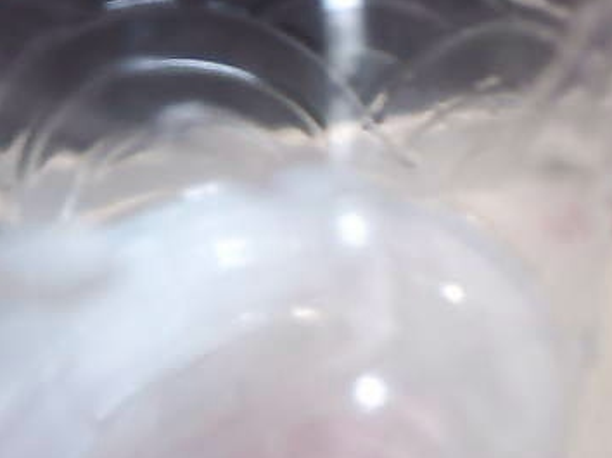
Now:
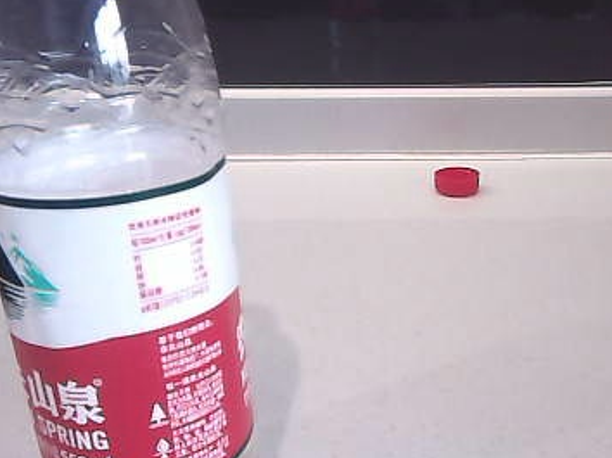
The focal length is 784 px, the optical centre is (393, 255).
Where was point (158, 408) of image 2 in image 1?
out of view
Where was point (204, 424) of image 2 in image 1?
out of view
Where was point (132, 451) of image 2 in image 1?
out of view
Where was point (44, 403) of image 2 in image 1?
out of view
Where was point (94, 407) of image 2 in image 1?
out of view
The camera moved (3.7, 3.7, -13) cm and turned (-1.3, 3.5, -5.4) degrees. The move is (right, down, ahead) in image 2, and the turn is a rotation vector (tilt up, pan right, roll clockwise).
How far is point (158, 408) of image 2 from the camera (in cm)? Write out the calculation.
In image 1: out of view, so can't triangulate
Estimated depth ≈ 21.5 cm
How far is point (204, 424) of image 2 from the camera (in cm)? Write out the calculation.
In image 1: out of view, so can't triangulate
Estimated depth ≈ 22.6 cm
